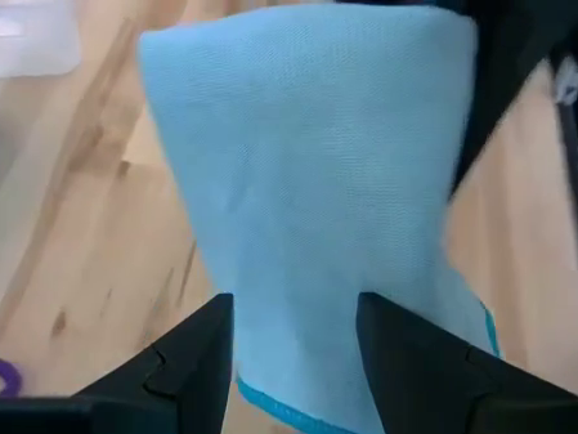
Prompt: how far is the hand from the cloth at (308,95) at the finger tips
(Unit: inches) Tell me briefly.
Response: The fingertips are 2.1 inches from the cloth at (308,95).

